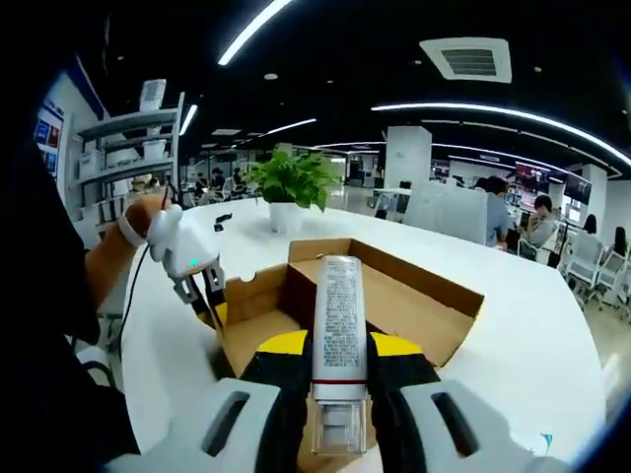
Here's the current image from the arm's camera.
(1) Tell me how far into the scene the point at (193, 314) sits, measured from the camera. (in meters)
Solution: 0.330 meters.
(2) Let me know the depth of the point at (391, 351). (in meters)
Solution: 0.082 meters.
(3) What's the camera's distance to the point at (438, 303)? (in meters)
Solution: 0.289 meters.
(4) Where along the depth axis is the point at (426, 344), counting from the camera? (in meters)
Solution: 0.189 meters.
(5) What's the 3D distance the point at (438, 303) to the point at (407, 210)? (in meters)
Solution: 0.955 meters.
(6) Estimate, in the real 3D scene, the distance from the point at (426, 344) to the point at (212, 220). (in meters)
Solution: 1.158 meters.
(7) The point at (402, 143) is how far from the camera? (in meters)
Solution: 4.850 meters.
(8) Estimate the camera's range to the point at (212, 220). (in meters)
Solution: 1.030 meters.
